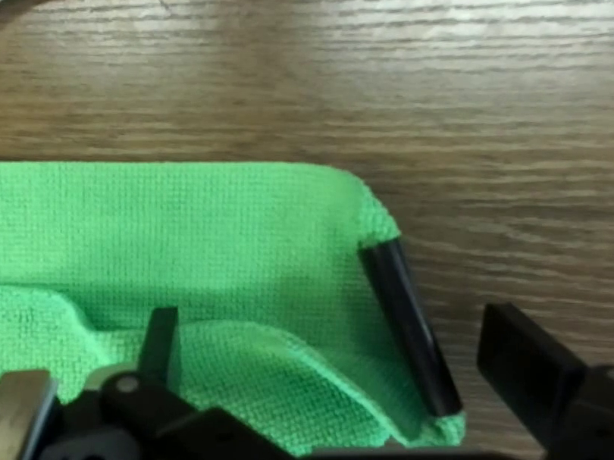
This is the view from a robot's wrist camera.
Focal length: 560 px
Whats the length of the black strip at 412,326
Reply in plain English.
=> End to end, the black strip at 412,326 spans about 5.4 centimeters.
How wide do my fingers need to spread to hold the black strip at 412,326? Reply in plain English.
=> The black strip at 412,326 measures 1.1 centimeters across.
